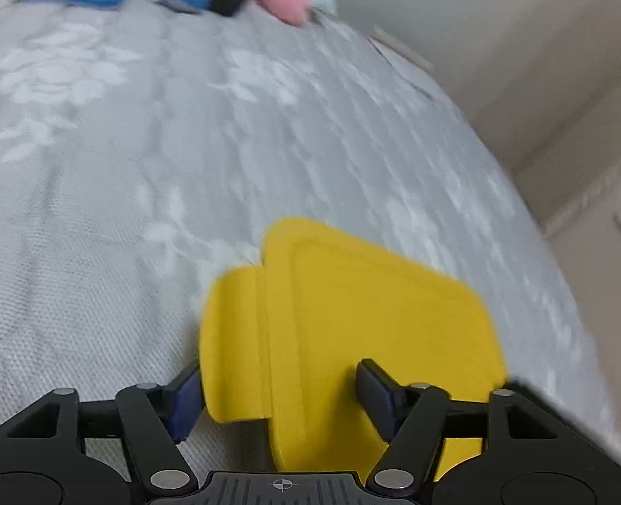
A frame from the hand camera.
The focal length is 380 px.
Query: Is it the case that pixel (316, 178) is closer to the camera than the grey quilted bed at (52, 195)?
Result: No
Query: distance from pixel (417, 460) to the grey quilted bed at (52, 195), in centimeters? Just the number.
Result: 23.3
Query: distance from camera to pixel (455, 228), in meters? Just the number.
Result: 0.503
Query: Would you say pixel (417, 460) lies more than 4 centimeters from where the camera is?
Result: Yes
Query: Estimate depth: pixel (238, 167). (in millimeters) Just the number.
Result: 311
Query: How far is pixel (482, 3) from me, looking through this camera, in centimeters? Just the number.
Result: 103.0
